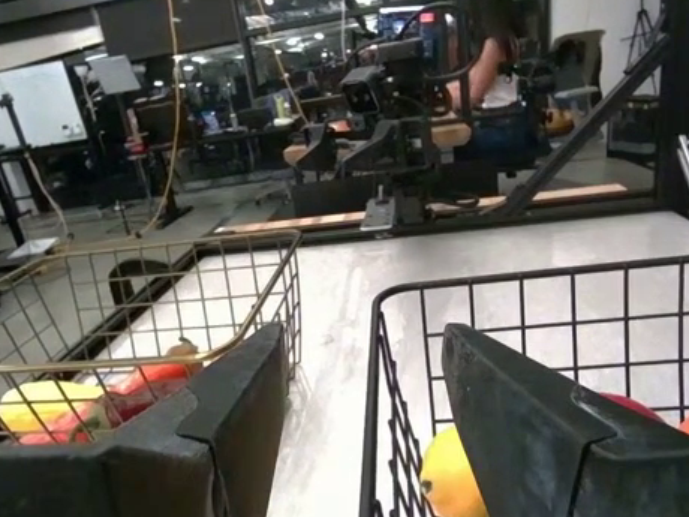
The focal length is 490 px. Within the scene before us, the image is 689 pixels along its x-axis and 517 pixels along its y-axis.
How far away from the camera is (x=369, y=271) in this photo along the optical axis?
659 millimetres

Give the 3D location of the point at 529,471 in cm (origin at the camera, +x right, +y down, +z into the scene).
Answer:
(2.7, 3.1, 7.1)

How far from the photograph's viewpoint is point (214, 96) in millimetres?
4214

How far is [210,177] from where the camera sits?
15.120ft

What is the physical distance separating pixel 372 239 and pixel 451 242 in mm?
130

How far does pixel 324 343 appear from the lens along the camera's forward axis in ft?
1.624

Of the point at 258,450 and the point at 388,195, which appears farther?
the point at 388,195

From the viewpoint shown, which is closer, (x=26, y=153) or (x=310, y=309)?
(x=310, y=309)

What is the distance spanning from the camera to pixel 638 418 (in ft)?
0.215

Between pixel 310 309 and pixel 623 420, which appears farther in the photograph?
pixel 310 309

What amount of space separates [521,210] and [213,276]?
0.482m

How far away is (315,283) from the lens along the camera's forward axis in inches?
25.43

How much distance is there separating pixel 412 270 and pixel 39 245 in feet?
14.698

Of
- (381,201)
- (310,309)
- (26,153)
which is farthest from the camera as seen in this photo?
(26,153)

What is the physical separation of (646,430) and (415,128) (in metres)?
0.534

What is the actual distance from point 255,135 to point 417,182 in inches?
152.41

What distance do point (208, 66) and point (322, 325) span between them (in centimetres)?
413.9

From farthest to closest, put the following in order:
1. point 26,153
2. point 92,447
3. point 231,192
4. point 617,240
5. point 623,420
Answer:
point 231,192
point 26,153
point 617,240
point 623,420
point 92,447

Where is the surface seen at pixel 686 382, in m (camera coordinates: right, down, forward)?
(0.251, 0.092, 0.366)

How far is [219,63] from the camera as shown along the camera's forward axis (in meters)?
4.115

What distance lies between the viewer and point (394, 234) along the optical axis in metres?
0.787

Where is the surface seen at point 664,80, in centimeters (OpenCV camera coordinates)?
(43.0, -24.0, 67.3)

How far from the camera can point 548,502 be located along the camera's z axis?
67 millimetres
